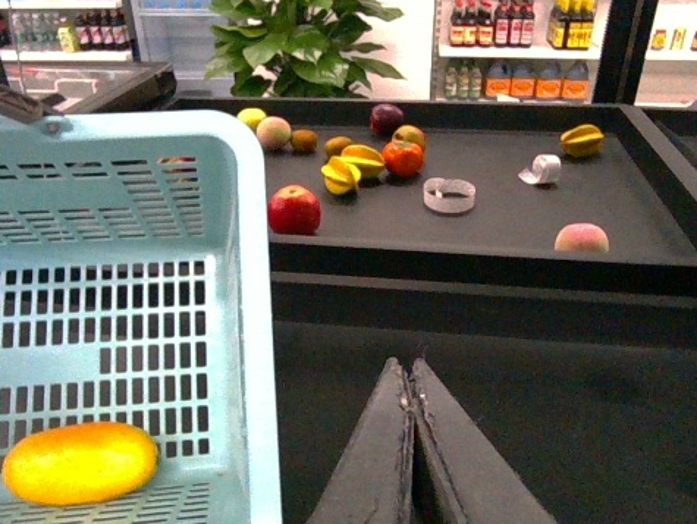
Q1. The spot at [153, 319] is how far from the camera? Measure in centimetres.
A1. approximately 53.0 centimetres

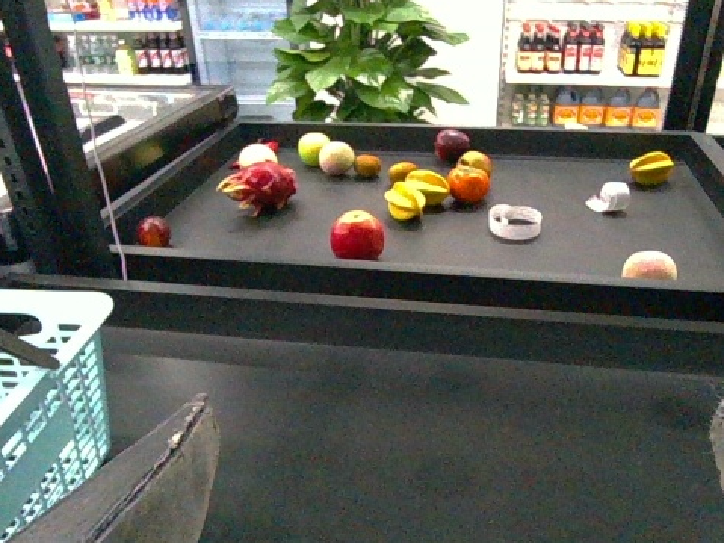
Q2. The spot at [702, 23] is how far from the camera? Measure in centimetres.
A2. approximately 175.0 centimetres

